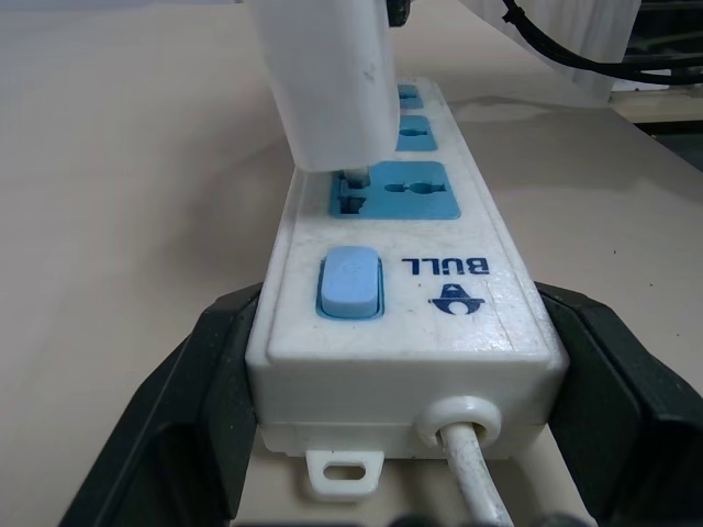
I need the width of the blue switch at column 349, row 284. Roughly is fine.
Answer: 1 centimetre
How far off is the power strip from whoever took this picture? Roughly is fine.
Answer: 8 centimetres
